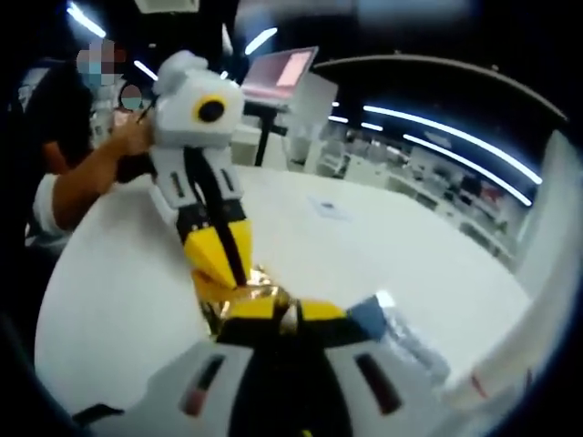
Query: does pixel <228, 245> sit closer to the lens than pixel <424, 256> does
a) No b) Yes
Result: b
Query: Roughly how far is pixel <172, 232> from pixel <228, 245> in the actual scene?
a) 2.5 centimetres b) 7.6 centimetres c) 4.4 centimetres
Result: b
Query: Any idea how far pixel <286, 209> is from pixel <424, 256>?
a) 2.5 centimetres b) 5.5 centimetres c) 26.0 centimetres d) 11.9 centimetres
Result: c
